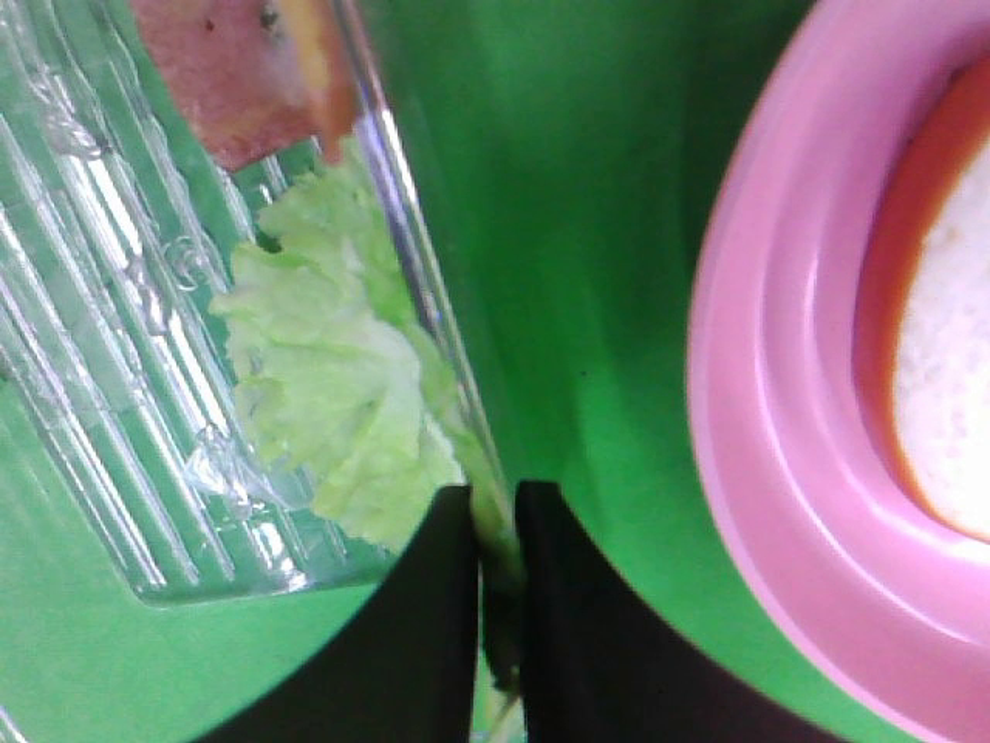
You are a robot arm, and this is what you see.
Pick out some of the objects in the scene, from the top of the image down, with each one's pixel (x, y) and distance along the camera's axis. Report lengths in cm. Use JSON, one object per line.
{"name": "ham slice", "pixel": [251, 79], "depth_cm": 14.5}
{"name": "clear plastic tray", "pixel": [118, 231], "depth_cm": 16.8}
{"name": "pink plate", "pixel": [887, 599], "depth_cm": 16.4}

